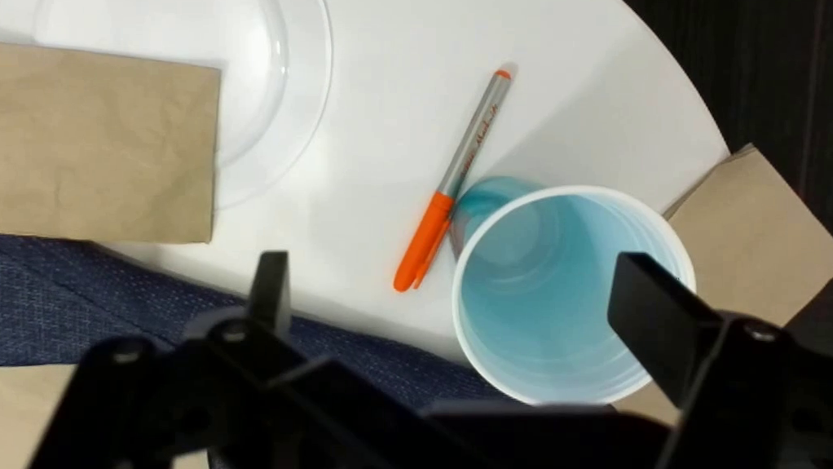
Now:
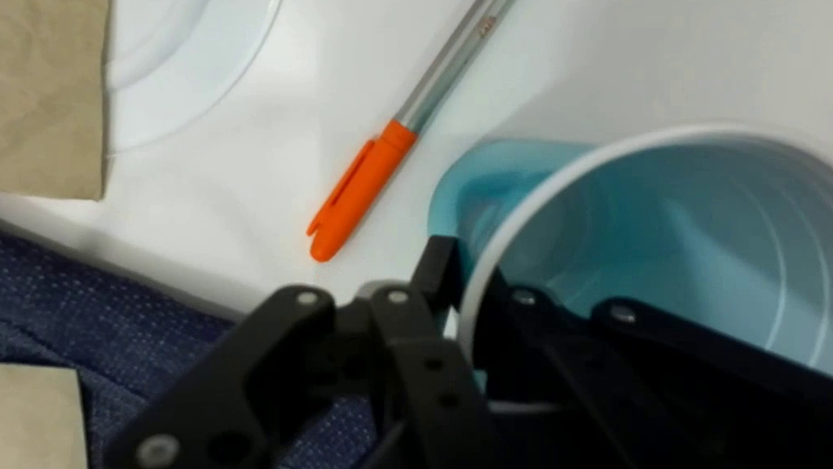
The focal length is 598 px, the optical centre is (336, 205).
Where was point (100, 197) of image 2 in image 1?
[209, 241]
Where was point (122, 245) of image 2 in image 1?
[225, 273]
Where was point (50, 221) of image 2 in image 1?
[176, 260]
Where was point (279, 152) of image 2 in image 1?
[330, 203]
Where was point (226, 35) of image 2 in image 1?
[292, 129]
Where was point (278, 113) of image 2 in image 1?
[328, 177]
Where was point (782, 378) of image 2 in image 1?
on the gripper
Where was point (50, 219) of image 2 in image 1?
[176, 258]
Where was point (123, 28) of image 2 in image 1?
[224, 130]
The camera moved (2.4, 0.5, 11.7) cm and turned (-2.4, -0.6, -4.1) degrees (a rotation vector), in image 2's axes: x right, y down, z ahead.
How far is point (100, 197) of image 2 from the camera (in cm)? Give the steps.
In image 1: (209, 241)
Lens distortion: small
Without the rotation = (209, 241) rotated by (2.4, 0.6, 4.1) degrees = (214, 207)
Disparity in x = 214 − 100 = 114 px
Pixels from centre = 214 − 336 = -122 px
Depth = (focal length × move right − pixels from centre × move ahead) / disparity = (598 × 2.4 − (-122) × 11.7) / 114 = (1435.2 − (-1427.4)) / 114 = 2862.6 / 114 = 25.1 cm
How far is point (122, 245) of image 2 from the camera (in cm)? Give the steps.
In image 1: (225, 273)
Lens distortion: small
Without the rotation = (225, 273) rotated by (2.4, 0.6, 4.1) degrees = (228, 240)
Disparity in x = 228 − 122 = 106 px
Pixels from centre = 228 − 336 = -108 px
Depth = (focal length × move right − pixels from centre × move ahead) / disparity = (598 × 2.4 − (-108) × 11.7) / 106 = (1435.2 − (-1263.6)) / 106 = 2698.8 / 106 = 25.5 cm
